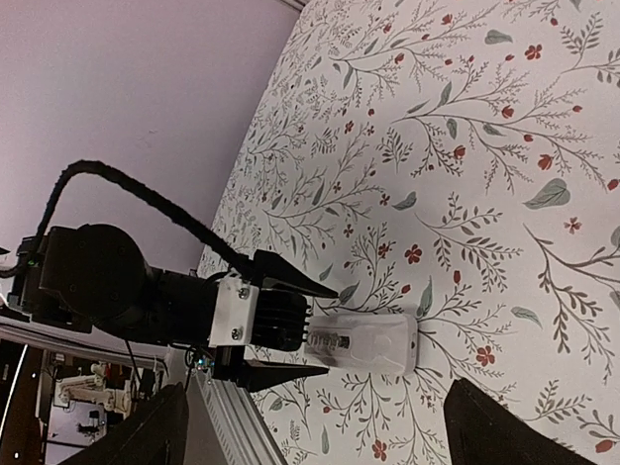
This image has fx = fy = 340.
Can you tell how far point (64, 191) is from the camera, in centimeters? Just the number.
62.7
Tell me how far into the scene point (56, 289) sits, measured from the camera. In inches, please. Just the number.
6.3
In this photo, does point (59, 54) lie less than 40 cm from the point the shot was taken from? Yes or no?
No
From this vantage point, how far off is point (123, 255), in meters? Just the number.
0.178
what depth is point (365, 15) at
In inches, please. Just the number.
17.1
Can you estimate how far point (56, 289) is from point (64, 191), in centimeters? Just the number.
63.3
